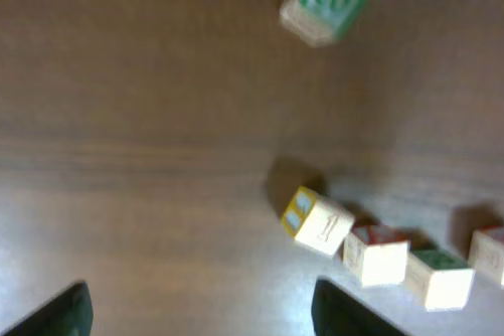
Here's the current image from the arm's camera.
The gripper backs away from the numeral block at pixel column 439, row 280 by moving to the left.
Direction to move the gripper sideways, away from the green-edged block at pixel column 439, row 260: left.
